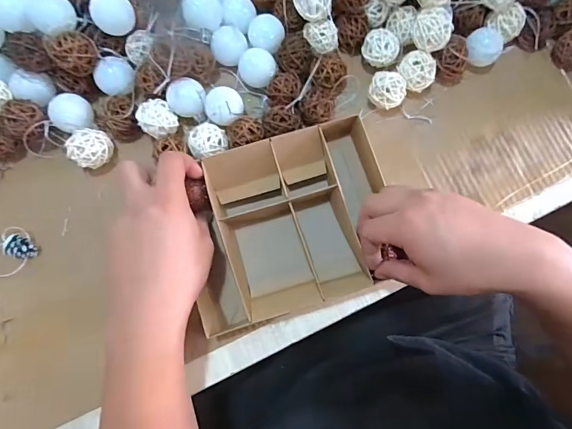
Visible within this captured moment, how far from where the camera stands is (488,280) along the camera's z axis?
268 mm

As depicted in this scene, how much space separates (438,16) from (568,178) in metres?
0.227

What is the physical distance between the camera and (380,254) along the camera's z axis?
347mm

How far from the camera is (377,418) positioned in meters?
0.347

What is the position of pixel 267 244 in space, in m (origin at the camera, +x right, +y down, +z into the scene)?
(-0.025, 0.042, 0.535)

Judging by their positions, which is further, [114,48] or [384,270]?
[114,48]

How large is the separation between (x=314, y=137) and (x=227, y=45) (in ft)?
0.448

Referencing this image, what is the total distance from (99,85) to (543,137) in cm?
48.1

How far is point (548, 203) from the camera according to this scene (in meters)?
0.395

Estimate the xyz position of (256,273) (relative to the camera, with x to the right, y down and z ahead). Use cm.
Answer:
(-4.0, 8.3, 53.3)

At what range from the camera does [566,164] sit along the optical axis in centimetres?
40.1

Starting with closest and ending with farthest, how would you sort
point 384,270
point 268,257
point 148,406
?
point 148,406
point 384,270
point 268,257

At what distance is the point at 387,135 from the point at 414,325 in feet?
0.838

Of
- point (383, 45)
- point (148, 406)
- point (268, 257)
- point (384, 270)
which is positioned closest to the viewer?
point (148, 406)

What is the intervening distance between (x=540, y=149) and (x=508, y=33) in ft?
0.431

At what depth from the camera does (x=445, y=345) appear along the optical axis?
1.445 feet

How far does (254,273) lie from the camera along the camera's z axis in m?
0.531

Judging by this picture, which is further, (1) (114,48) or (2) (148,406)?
(1) (114,48)

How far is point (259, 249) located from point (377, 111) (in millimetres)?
244

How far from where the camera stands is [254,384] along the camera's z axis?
1.578 feet

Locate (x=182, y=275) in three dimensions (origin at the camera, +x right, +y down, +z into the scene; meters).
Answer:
(-0.081, 0.048, 0.307)

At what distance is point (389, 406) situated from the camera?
35.9 centimetres
